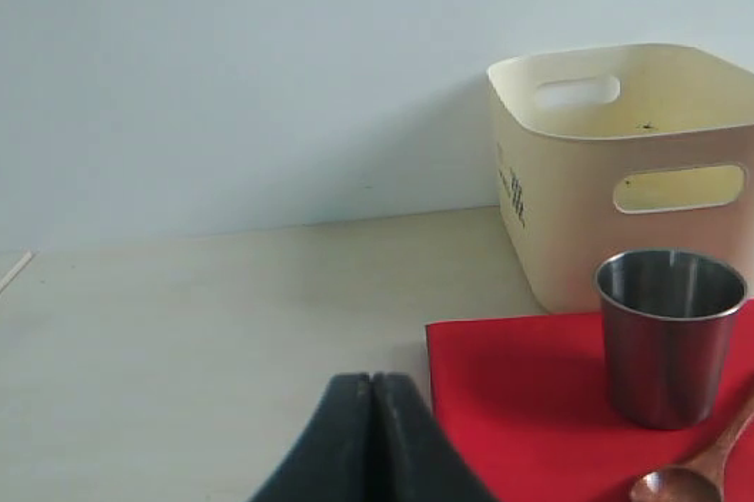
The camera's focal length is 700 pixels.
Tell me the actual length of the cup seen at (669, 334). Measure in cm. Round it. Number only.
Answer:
10
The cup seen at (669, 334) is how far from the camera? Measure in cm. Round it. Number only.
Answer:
34
